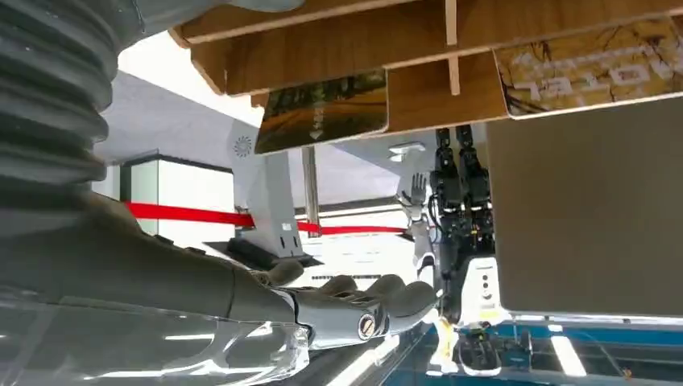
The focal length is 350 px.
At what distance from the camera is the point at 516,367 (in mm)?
4041

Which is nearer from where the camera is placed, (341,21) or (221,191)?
(341,21)

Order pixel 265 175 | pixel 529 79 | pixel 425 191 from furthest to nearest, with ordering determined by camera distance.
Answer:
1. pixel 425 191
2. pixel 265 175
3. pixel 529 79

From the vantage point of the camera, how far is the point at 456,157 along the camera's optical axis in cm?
218.9

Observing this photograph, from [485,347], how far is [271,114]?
2229 mm

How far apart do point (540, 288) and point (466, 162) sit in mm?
2064

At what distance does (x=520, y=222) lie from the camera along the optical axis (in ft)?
0.674

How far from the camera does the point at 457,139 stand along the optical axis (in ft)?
7.154

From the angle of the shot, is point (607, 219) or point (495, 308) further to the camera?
point (495, 308)

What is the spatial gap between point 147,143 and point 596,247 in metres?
3.290

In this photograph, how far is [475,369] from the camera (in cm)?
193.2

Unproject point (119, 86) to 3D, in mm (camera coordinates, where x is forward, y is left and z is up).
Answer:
(1953, 1257, 620)

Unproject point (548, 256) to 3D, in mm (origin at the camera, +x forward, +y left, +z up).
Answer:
(192, -114, -34)

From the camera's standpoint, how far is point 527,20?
0.131 metres

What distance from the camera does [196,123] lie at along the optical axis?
257.8cm

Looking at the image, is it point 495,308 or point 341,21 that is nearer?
point 341,21

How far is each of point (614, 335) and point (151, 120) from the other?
737.2 centimetres

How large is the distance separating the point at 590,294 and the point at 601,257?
21 mm

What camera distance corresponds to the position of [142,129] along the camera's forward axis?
259.2 cm

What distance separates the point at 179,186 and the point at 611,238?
143.79 inches

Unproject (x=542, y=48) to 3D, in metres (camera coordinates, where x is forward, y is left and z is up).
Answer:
(0.127, -0.074, 0.054)

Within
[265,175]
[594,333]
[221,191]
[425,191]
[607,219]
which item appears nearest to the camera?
[607,219]

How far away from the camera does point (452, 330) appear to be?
78.20 inches
